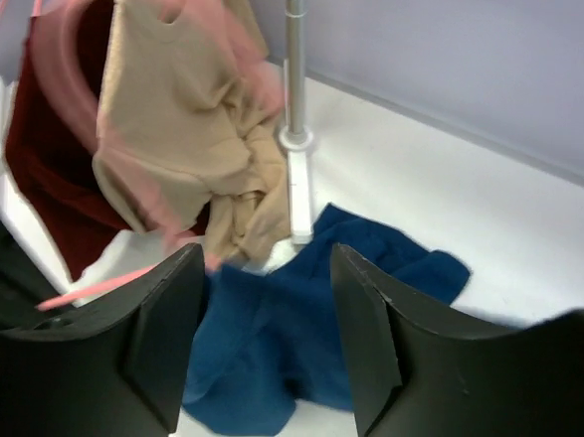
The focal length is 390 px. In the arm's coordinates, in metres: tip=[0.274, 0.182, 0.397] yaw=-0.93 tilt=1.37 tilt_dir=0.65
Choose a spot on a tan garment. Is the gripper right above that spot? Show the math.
Tan garment: pixel (179, 128)
Where the gripper would land: (274, 368)
Error right in the image ≈ -0.126 m
Error up in the image ≈ 0.288 m
Image right, in the arm's axes = (cos(yaw), sin(yaw)) = (cos(-0.93), sin(-0.93)) = (0.598, -0.802)
Image up, in the arm's axes = (-sin(yaw), cos(yaw)) = (0.802, 0.598)
Move = error right * image right + error up * image up = -0.126 * (0.598, -0.802) + 0.288 * (0.802, 0.598) = (0.156, 0.273) m
Goal = tip + move = (0.274, 0.182) + (0.156, 0.273) = (0.430, 0.455) m
Distance to move = sqrt(0.156^2 + 0.273^2) = 0.314 m
Lined up (within 0.02 m)? 0.314 >= 0.02, so no
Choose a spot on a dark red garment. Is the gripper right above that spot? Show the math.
Dark red garment: pixel (35, 149)
Where the gripper would land: (274, 368)
Error right in the image ≈ -0.222 m
Error up in the image ≈ 0.163 m
Image right, in the arm's axes = (cos(yaw), sin(yaw)) = (cos(-0.93), sin(-0.93)) = (0.598, -0.802)
Image up, in the arm's axes = (-sin(yaw), cos(yaw)) = (0.802, 0.598)
Move = error right * image right + error up * image up = -0.222 * (0.598, -0.802) + 0.163 * (0.802, 0.598) = (-0.002, 0.276) m
Goal = tip + move = (0.274, 0.182) + (-0.002, 0.276) = (0.272, 0.458) m
Distance to move = sqrt((-0.002)^2 + 0.276^2) = 0.276 m
Lined up (within 0.02 m)? 0.276 >= 0.02, so no
